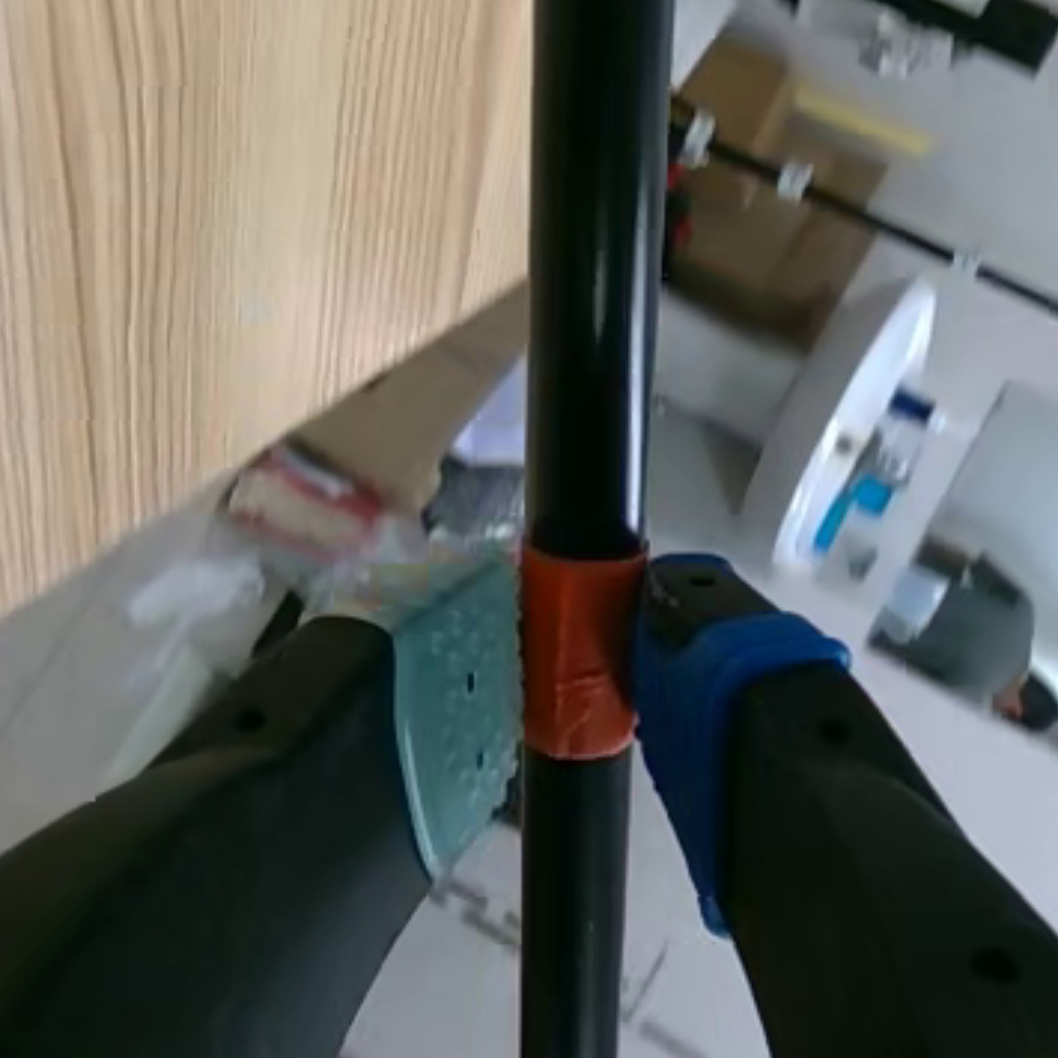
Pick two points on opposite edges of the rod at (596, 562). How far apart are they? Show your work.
Real size ≈ 1.2 cm
Opposite edges: (524, 559), (641, 564)
Size in the image = √((641 - 524)² + (564 - 559)²) = 117 px
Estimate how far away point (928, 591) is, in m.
2.19
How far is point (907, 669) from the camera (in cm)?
224.4
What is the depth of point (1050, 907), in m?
2.15
